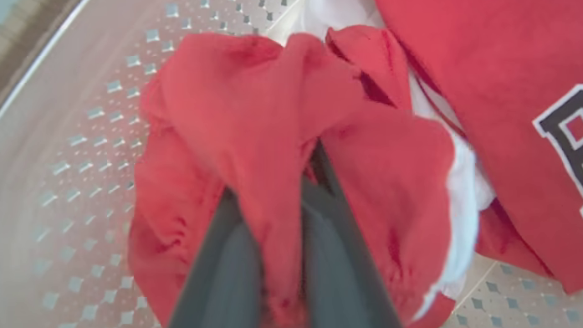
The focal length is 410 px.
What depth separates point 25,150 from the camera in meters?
0.144

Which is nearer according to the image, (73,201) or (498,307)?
(73,201)

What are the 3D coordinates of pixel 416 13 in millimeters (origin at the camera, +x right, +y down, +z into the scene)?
(54, -64, 168)

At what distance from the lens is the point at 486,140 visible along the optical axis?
169 mm

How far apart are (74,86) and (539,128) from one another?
178mm

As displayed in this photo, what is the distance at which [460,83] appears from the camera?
0.162 meters

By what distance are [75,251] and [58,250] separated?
0.033 ft

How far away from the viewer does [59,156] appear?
0.532 ft

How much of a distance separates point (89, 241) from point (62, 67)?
9.3 centimetres

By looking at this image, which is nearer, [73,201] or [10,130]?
[10,130]

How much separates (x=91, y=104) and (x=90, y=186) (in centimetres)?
4.9

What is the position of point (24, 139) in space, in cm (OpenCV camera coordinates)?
(-9.2, -0.8, 14.0)

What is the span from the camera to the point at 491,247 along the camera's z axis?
0.672 feet

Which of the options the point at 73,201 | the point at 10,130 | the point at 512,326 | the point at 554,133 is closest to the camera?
the point at 10,130

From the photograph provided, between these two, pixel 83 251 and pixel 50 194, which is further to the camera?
pixel 83 251

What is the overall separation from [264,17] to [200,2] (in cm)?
6.2

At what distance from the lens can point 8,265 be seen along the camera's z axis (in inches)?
5.92

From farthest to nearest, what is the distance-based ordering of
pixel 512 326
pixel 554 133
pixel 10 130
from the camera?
pixel 512 326 → pixel 554 133 → pixel 10 130

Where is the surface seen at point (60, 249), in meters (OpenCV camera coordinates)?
(-0.096, 0.036, 0.176)

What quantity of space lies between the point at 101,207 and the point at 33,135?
0.227 feet

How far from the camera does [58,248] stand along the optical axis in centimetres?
17.5

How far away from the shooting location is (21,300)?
15.1cm

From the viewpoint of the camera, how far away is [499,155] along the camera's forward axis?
0.561 ft
